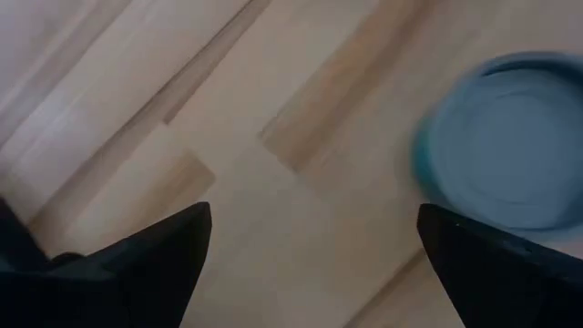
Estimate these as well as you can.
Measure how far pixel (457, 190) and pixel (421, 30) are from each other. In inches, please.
It comes to 3.1 inches.
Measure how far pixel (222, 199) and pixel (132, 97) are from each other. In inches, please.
It comes to 2.9 inches.
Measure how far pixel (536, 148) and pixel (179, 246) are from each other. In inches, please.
It comes to 4.7 inches.
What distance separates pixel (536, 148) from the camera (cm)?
Its depth is about 10.0 centimeters.
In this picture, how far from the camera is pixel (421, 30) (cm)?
Roughly 13.6 centimeters from the viewpoint.
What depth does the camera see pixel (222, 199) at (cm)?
Maybe 14.5 centimeters.
